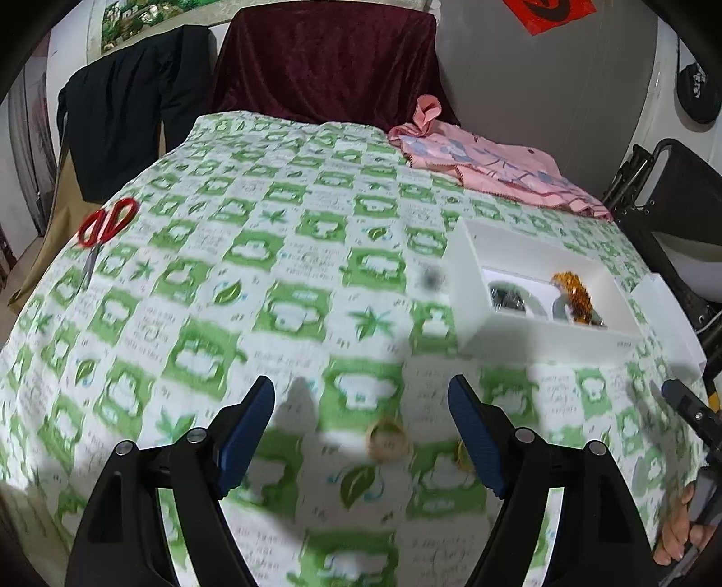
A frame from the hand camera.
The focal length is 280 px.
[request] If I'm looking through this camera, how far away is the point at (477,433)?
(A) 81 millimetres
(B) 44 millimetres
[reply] (A) 81 millimetres
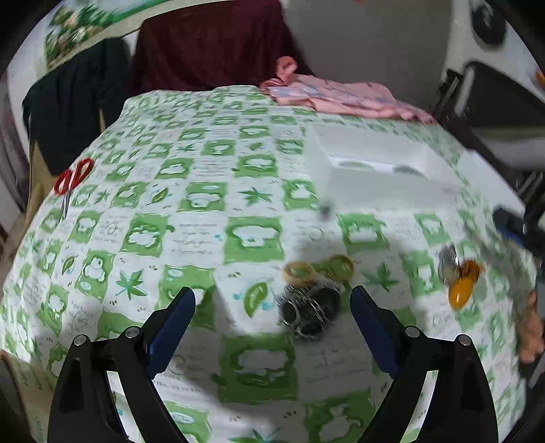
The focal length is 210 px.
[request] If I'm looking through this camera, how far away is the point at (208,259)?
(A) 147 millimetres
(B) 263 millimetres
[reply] (A) 147 millimetres
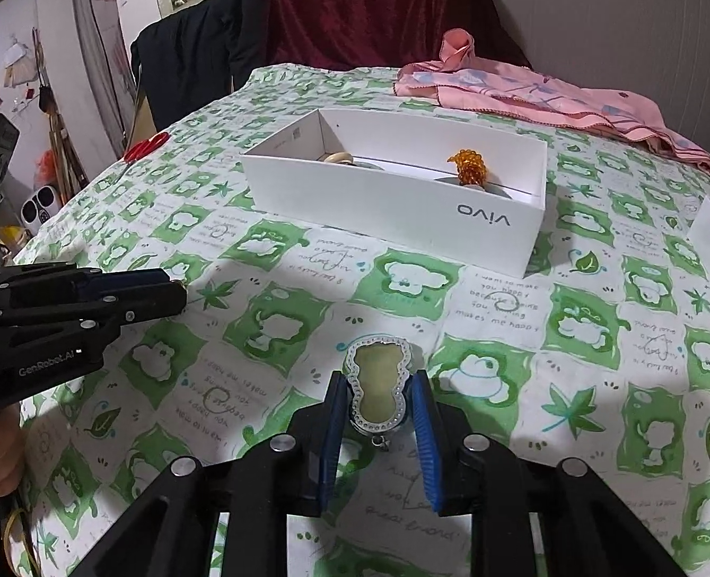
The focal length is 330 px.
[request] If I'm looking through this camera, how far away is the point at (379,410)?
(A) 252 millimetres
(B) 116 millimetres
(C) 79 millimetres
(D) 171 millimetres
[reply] (B) 116 millimetres
